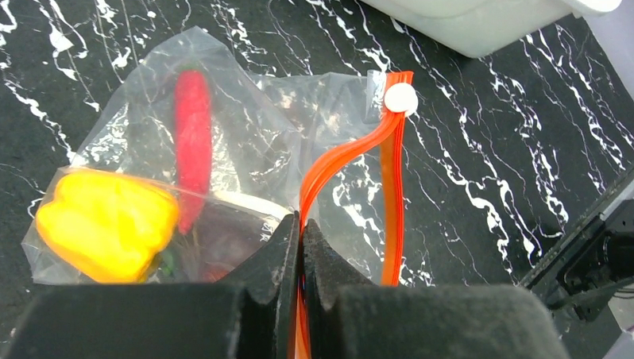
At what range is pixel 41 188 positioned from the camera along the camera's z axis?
0.840 ft

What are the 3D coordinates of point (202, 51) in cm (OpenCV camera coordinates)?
(-10.9, -12.2, 32.3)

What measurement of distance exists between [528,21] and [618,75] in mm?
338

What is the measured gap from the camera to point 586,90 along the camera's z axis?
1.721 feet

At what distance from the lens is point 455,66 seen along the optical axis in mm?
438

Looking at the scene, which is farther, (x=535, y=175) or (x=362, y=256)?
(x=535, y=175)

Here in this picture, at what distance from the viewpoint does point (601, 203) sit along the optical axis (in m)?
0.487

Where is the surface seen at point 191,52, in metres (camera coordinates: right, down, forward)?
(-0.118, -0.120, 0.319)

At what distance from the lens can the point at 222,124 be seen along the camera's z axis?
12.44 inches

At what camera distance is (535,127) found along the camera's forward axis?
469 mm

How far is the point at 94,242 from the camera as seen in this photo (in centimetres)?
21.2

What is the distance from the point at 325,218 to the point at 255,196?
0.238 feet

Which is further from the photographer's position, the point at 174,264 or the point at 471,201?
the point at 471,201

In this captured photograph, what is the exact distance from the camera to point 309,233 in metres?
0.122

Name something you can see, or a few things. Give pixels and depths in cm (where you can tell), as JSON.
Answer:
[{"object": "red toy chilli", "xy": [192, 140], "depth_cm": 30.3}, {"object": "clear crinkly zip-top bag", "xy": [245, 131]}, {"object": "yellow toy pepper", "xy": [106, 221], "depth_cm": 21.5}]

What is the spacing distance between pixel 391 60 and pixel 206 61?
0.209 m

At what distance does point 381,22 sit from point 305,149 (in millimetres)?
191

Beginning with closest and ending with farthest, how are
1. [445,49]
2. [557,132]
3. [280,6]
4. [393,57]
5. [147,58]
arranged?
1. [147,58]
2. [280,6]
3. [393,57]
4. [445,49]
5. [557,132]
